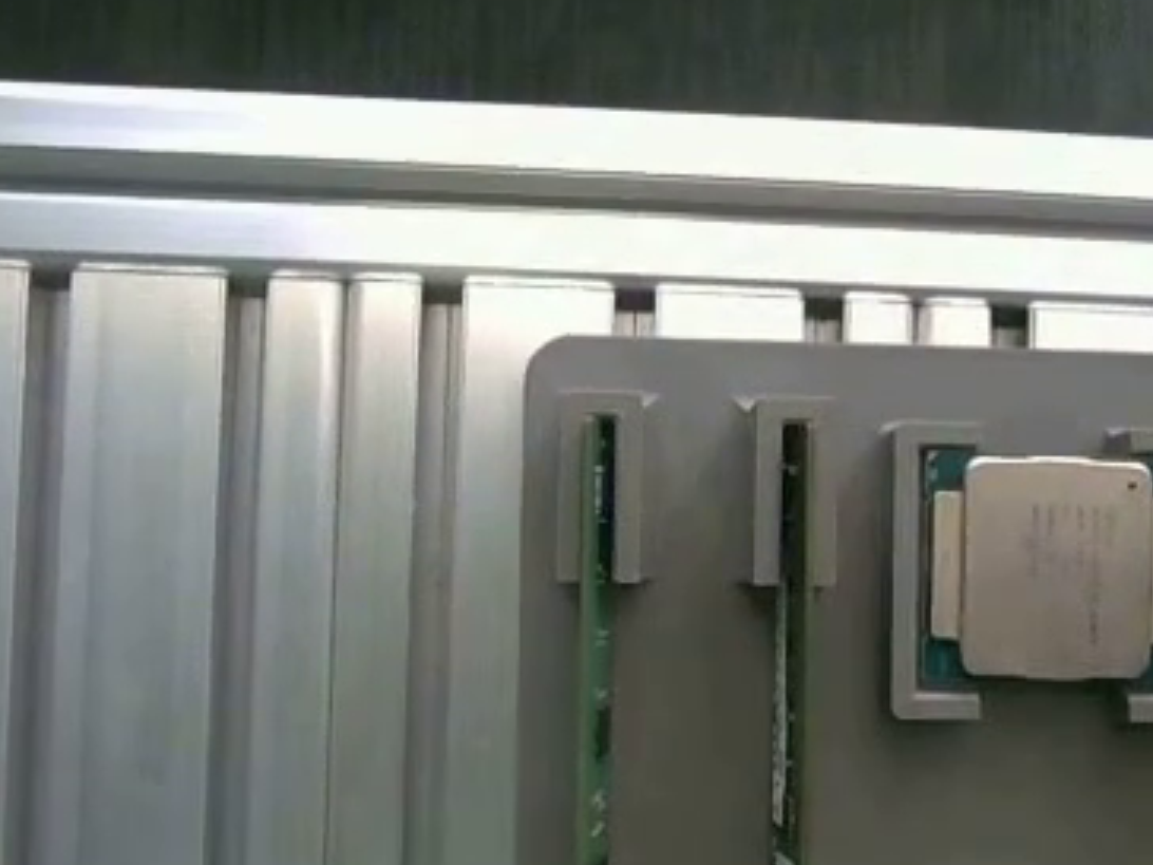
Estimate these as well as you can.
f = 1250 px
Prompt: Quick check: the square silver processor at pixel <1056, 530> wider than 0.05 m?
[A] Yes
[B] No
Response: [B] No

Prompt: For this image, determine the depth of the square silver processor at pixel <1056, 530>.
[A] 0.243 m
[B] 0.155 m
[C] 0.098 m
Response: [A] 0.243 m

